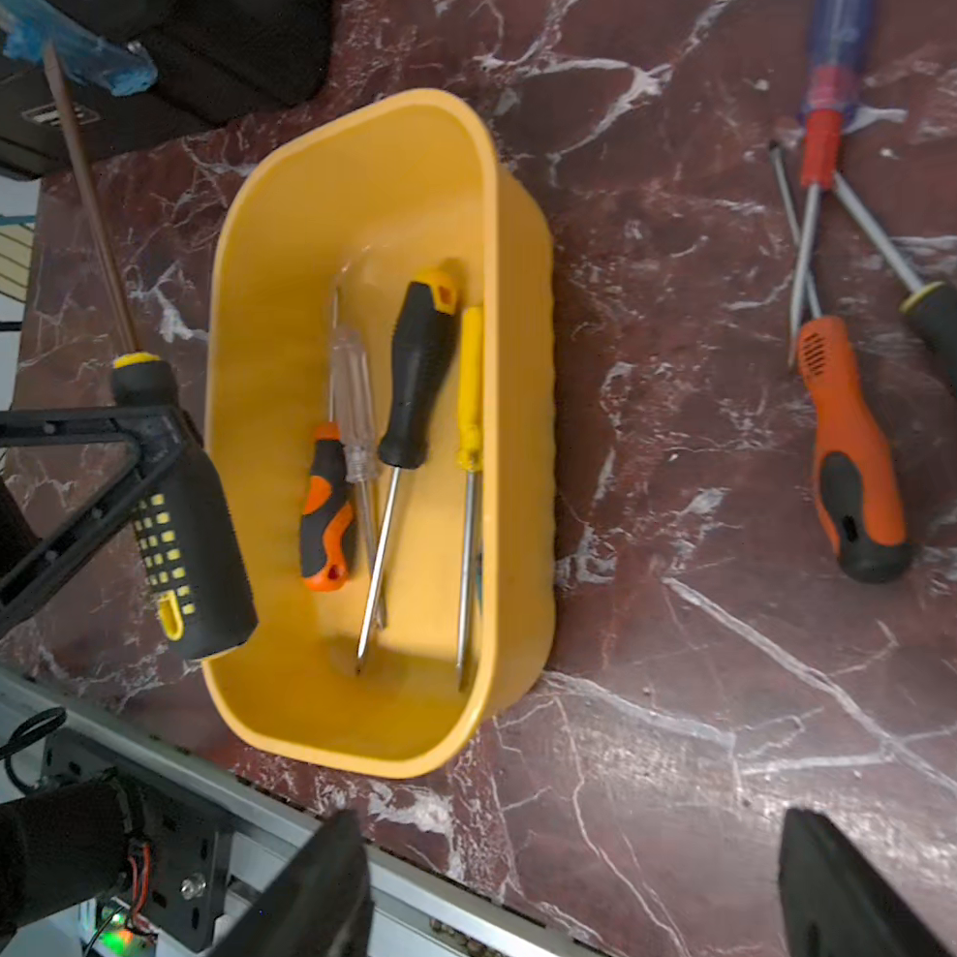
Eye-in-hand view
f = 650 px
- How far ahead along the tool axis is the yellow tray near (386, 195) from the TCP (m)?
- 0.275 m.
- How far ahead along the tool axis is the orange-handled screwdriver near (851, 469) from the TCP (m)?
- 0.123 m.
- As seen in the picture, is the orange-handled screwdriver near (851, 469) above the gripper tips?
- Yep.
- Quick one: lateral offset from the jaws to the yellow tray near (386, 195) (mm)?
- Left by 90 mm.
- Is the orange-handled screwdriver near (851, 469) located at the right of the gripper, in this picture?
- Yep.
